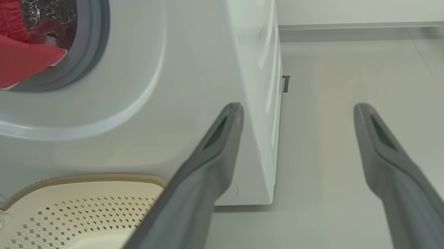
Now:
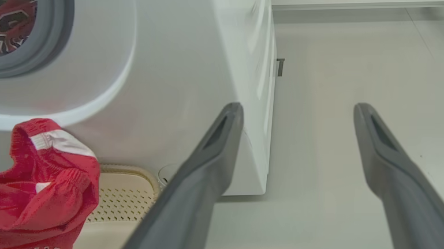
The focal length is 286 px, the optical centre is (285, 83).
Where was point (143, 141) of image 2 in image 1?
[161, 151]
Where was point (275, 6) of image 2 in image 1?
[281, 26]
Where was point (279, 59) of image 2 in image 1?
[285, 76]
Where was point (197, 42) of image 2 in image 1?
[216, 61]
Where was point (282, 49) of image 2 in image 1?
[287, 66]
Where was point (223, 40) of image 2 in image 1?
[239, 58]
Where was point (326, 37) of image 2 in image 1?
[330, 55]
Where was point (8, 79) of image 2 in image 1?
[43, 93]
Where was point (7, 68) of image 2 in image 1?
[43, 83]
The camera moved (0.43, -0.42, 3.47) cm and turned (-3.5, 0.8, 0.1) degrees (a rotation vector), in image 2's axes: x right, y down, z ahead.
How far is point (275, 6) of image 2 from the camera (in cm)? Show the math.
Same point in image 1: (281, 26)
Lens distortion: small
With the camera's turn undone = (281, 26) rotated by (3.5, -0.8, -0.1) degrees = (277, 8)
Shift in x = 277 − 275 = 2 px, too small to triangulate
Depth ≈ 88.7 cm
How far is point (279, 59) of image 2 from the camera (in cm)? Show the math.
Same point in image 1: (285, 76)
Lens distortion: small
With the camera's turn undone = (285, 76) rotated by (3.5, -0.8, -0.1) degrees = (281, 58)
Shift in x = 281 − 279 = 2 px, too small to triangulate
Depth ≈ 78.9 cm
